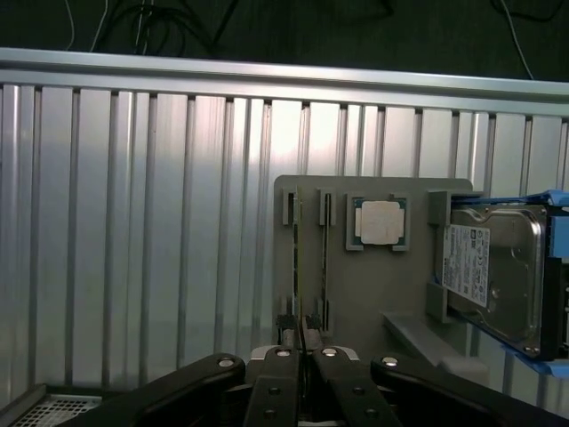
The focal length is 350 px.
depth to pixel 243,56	1191 mm
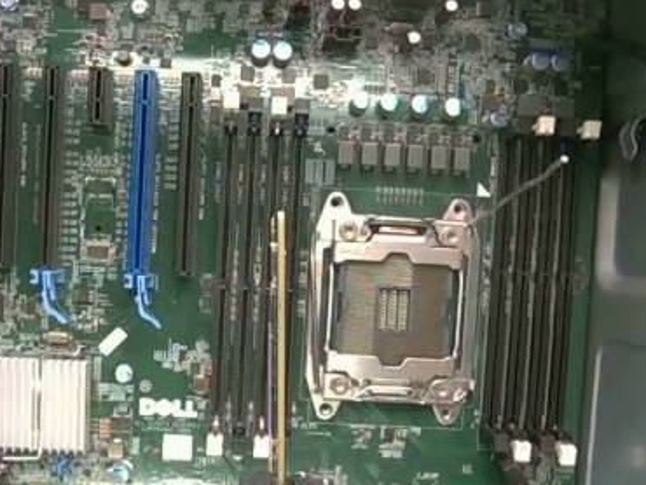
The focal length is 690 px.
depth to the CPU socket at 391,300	317 mm
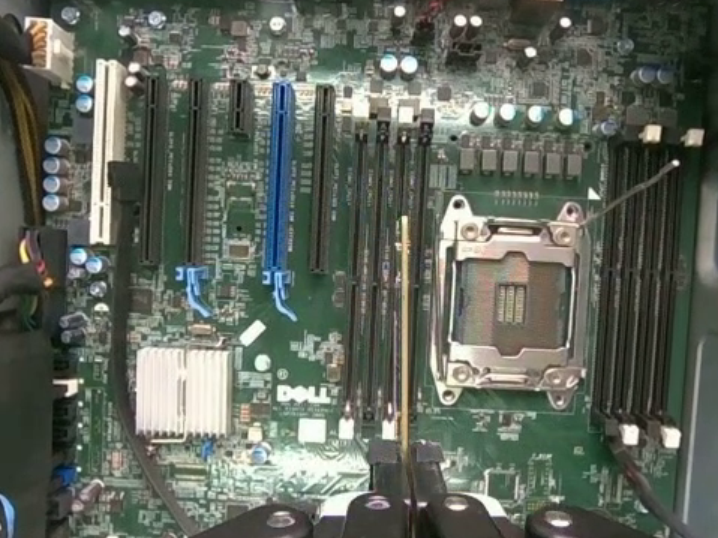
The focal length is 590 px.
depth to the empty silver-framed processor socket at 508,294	289 mm
